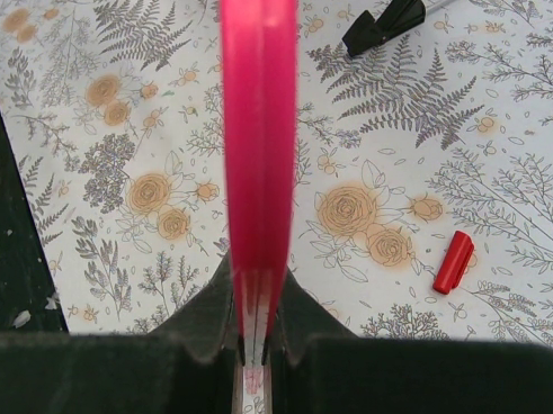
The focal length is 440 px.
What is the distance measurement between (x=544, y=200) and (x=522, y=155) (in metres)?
0.037

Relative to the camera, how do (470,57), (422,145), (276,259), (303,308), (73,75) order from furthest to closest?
(73,75), (470,57), (422,145), (303,308), (276,259)

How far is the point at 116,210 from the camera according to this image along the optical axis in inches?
15.08

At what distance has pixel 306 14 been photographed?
0.426 meters

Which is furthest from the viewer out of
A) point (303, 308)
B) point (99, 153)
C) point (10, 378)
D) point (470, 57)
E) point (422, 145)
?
point (99, 153)

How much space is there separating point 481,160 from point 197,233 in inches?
8.69

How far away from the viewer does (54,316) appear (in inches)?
14.07

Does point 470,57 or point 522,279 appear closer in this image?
point 522,279

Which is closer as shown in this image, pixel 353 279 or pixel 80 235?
pixel 353 279

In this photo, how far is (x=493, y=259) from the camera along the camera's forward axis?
11.55 inches

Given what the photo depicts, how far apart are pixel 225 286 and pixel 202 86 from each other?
345mm

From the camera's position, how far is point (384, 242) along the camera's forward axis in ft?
1.034

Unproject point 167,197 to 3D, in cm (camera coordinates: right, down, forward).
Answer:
(-9.4, -0.8, 37.6)

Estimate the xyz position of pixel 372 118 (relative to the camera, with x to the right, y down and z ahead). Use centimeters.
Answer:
(7.7, -7.1, 35.9)

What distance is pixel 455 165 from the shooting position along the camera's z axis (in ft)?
1.069

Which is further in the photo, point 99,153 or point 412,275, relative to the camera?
point 99,153

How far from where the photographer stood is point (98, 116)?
1.434 ft

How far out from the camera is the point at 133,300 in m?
0.343

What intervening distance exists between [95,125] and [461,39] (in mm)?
345

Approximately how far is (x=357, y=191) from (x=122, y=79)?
0.277 m

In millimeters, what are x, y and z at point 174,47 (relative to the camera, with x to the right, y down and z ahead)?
(-106, -165, 452)

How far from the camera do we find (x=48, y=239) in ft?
1.275
